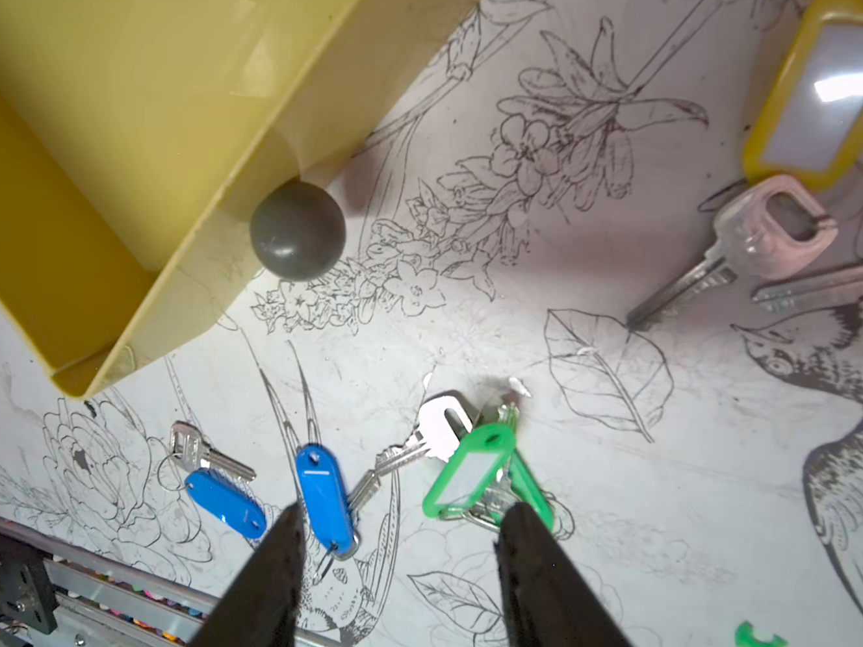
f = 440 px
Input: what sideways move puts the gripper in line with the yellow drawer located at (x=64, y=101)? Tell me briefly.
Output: Something like 0.152 meters to the left.
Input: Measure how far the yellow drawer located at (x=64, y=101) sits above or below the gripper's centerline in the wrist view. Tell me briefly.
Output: 0.068 meters up in the wrist view.
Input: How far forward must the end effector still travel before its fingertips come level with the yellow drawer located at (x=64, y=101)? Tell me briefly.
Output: 0.141 meters more.
